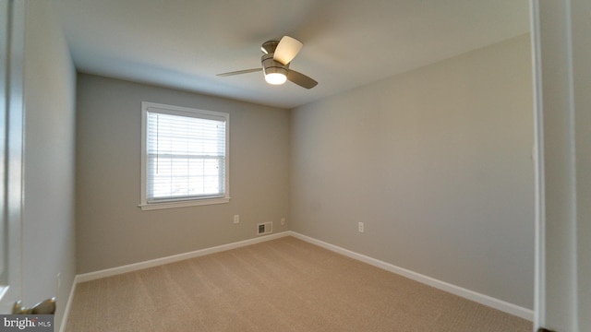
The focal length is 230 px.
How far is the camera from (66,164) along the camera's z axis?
205 cm

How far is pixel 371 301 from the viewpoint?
7.36ft

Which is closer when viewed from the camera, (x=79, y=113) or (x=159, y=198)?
(x=79, y=113)

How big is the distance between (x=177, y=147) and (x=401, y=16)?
299 centimetres

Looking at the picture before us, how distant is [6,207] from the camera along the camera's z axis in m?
0.55

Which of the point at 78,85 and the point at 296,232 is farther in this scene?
the point at 296,232

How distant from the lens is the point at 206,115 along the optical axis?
3492mm

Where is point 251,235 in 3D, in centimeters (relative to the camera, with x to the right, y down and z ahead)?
(-73, 116, 392)

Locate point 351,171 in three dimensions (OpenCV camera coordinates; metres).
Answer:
(0.80, 0.07, 3.35)

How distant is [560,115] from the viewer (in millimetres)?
400

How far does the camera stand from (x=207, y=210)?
3494 mm

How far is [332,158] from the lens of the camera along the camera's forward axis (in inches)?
143

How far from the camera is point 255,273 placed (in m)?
2.83

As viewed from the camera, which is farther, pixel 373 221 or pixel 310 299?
pixel 373 221

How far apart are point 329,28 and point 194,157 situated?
2527 mm

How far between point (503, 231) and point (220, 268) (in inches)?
119

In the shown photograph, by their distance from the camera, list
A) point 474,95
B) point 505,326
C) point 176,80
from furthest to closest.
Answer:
point 176,80 → point 474,95 → point 505,326

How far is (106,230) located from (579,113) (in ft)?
12.1

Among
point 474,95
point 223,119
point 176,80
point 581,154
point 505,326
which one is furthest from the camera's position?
point 223,119

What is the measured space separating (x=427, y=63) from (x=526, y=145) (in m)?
1.19

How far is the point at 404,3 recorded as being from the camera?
1.59m

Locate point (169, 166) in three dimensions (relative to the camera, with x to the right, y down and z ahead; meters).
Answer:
(-1.73, 0.01, 3.21)

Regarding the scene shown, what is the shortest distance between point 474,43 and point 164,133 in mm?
3599
